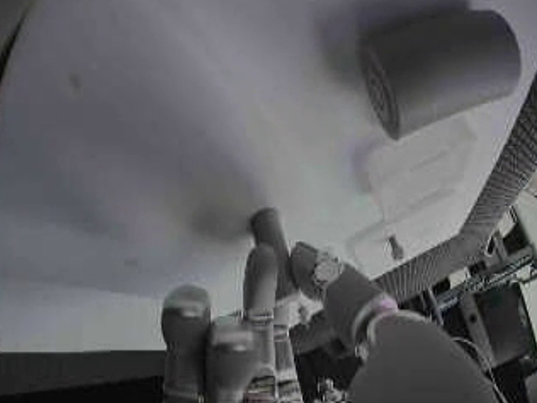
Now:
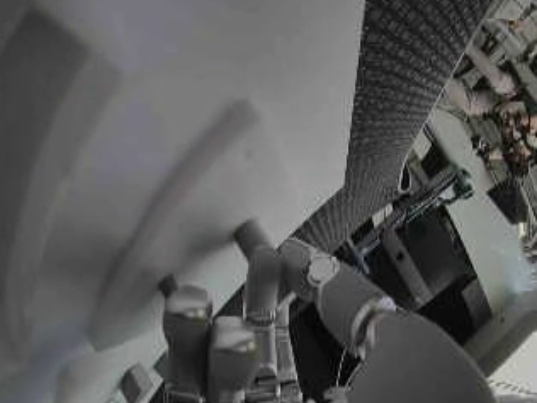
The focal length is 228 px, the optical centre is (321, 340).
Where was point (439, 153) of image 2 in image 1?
[521, 235]
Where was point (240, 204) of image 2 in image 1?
[426, 221]
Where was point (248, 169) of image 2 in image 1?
[437, 208]
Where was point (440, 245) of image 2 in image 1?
[511, 319]
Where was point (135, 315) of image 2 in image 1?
[370, 245]
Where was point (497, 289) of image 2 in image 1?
out of view
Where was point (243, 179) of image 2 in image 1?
[434, 211]
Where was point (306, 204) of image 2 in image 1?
[437, 238]
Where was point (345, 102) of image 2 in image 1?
[475, 193]
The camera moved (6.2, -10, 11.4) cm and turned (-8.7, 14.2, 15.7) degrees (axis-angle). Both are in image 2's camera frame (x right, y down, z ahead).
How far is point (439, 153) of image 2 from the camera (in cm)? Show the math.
Same point in image 1: (521, 235)
Lens distortion: too large to triangulate
Estimated depth ≈ 87.8 cm
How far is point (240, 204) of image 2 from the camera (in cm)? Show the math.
Same point in image 1: (426, 221)
Lens distortion: too large to triangulate
Estimated depth ≈ 10.0 cm
